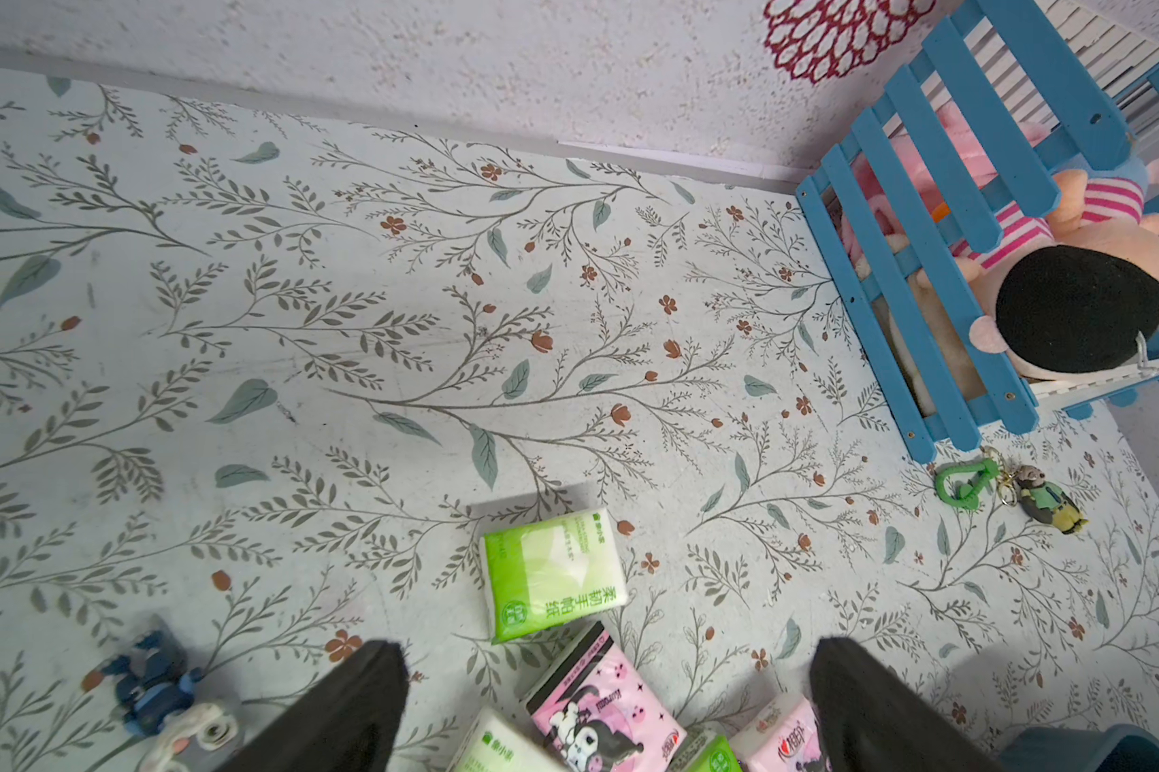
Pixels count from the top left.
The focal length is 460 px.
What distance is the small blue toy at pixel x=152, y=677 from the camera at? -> approximately 0.192 m
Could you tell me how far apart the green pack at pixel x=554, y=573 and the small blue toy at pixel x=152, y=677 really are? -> approximately 0.173 m
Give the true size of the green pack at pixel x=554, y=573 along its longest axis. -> approximately 0.076 m
